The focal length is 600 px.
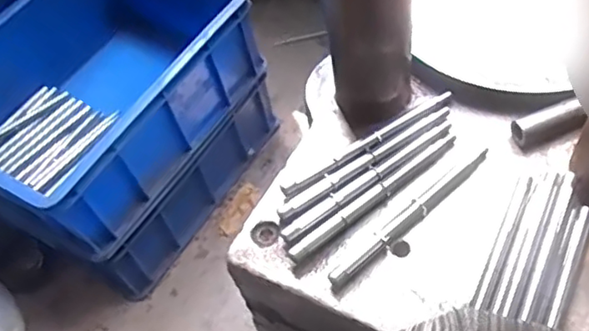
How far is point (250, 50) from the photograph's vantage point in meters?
0.905

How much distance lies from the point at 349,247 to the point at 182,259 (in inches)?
22.18

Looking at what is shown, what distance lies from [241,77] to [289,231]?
51.0 centimetres

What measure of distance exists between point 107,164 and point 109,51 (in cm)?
34.7

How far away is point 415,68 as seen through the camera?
50.1 centimetres

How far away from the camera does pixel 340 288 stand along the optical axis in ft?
1.382

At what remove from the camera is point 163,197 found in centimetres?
86.9

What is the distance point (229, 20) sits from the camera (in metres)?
0.836

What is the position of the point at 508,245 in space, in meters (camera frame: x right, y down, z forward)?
(0.154, 0.057, 0.412)

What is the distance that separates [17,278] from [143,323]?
21.9cm

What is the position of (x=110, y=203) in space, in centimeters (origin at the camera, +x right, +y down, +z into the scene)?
(-22.2, 4.9, 78.7)

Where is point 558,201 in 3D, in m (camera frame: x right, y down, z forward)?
(0.191, 0.026, 0.413)

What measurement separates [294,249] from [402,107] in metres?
0.156

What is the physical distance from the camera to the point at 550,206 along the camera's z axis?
0.413 metres

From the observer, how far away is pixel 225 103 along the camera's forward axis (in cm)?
91.2

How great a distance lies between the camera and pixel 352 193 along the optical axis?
1.485ft

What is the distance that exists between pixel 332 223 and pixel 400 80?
134 millimetres

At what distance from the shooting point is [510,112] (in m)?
0.491
